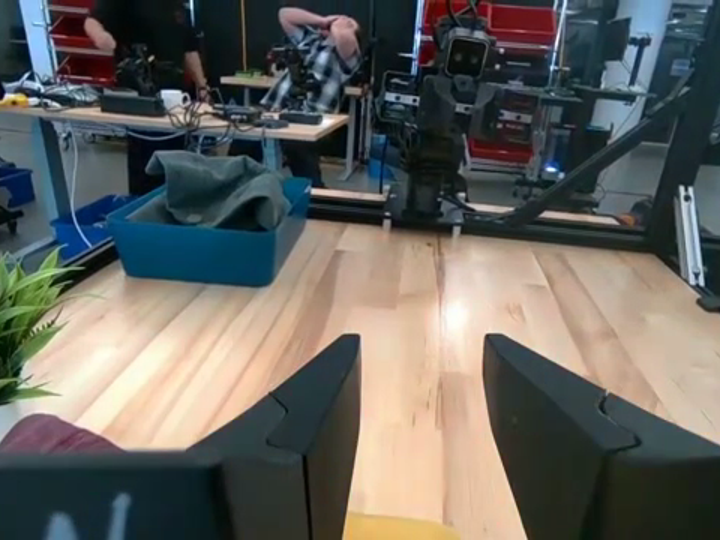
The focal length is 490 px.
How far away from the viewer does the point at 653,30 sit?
3.312 m

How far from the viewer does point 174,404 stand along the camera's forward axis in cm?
36.8

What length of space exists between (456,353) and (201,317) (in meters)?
0.250

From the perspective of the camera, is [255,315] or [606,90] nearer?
[255,315]

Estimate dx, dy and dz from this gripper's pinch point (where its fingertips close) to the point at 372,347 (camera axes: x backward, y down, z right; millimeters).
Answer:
(-344, 52, -2)

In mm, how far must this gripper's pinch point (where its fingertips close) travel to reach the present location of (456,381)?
320

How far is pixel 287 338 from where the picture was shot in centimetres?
45.9

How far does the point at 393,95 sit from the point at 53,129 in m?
2.570

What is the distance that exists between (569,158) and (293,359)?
13.121ft

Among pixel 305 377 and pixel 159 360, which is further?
pixel 159 360

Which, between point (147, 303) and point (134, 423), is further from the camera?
point (147, 303)

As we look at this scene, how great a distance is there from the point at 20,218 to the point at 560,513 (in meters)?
3.496

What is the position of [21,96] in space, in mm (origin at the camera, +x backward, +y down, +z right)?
(-2109, -735, -1433)

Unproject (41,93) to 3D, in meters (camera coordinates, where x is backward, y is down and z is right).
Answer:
(-2.151, -0.764, -1.379)

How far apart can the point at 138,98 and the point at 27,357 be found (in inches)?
85.52

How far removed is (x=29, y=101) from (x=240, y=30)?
6.834 feet

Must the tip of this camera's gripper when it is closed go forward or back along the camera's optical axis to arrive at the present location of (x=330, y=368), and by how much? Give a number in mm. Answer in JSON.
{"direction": "back", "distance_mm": 22}

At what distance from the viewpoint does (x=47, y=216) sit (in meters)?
2.980

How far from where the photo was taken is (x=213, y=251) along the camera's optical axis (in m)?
0.528

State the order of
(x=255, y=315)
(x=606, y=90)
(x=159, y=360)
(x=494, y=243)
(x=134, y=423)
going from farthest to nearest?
(x=606, y=90) > (x=494, y=243) > (x=255, y=315) > (x=159, y=360) > (x=134, y=423)

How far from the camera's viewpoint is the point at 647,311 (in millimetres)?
553

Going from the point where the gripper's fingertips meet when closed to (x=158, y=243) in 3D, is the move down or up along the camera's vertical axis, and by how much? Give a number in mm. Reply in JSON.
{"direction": "up", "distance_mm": 48}

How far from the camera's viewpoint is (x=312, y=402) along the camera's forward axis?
0.240 feet

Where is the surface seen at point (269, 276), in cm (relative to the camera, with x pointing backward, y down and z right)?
(-54.8, 0.8, -10.1)

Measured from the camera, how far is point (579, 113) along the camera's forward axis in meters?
3.715

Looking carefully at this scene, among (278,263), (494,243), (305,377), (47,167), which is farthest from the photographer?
(47,167)

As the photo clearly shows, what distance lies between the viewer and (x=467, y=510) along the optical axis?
29.5 cm
